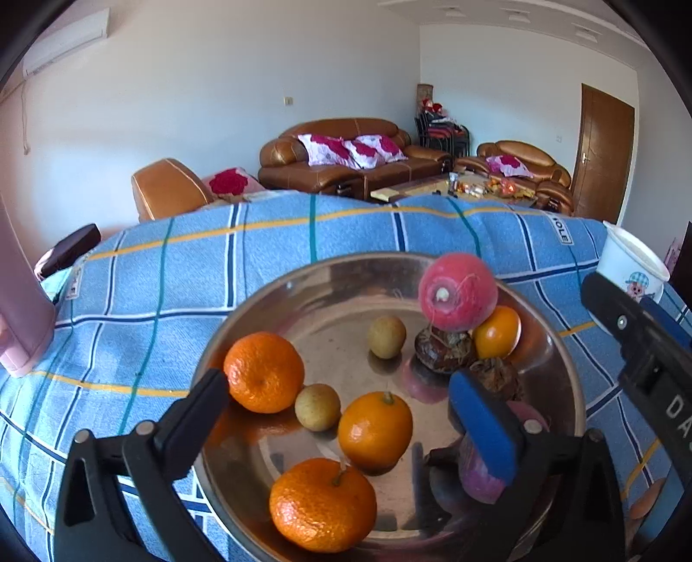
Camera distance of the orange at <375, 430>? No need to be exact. 0.11 m
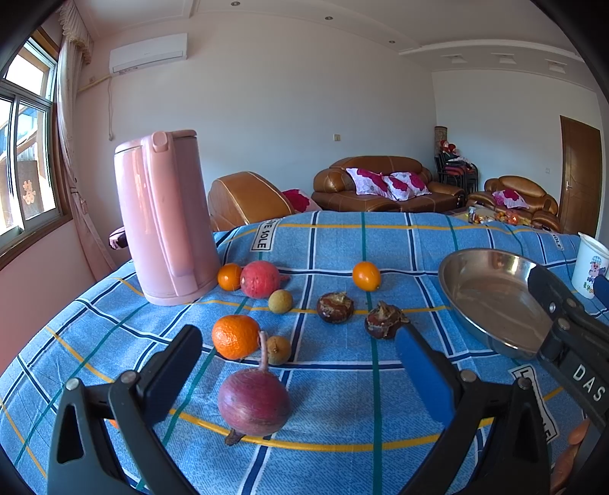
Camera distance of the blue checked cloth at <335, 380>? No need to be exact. 0.18 m
